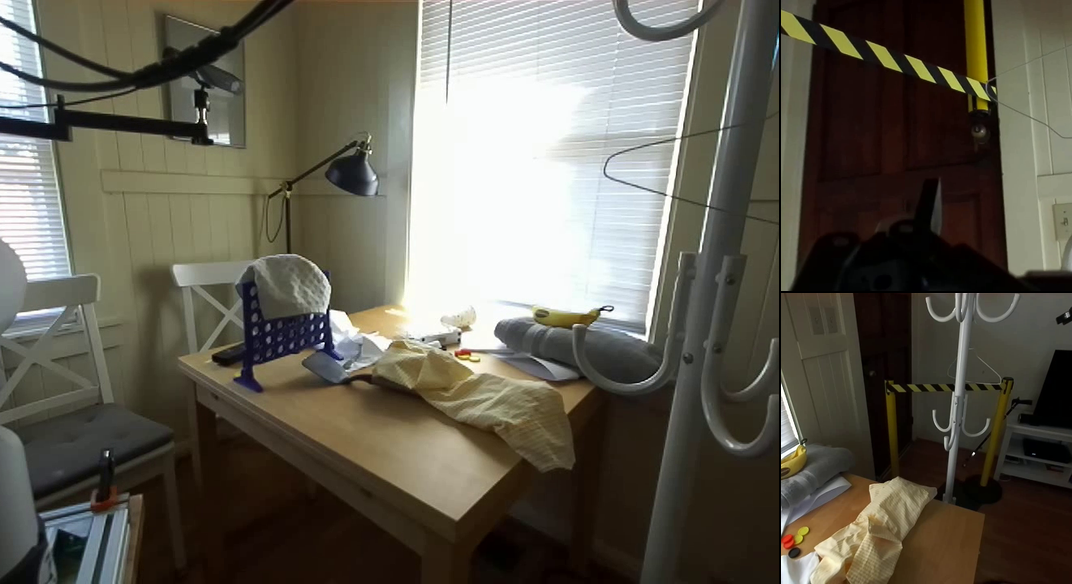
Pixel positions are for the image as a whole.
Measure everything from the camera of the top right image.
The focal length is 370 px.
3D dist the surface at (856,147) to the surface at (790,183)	1 foot
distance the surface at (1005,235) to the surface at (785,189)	3 feet
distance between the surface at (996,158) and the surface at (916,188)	1 foot
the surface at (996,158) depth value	4 feet
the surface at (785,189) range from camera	5 feet
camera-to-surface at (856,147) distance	5 feet
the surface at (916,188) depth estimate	5 feet
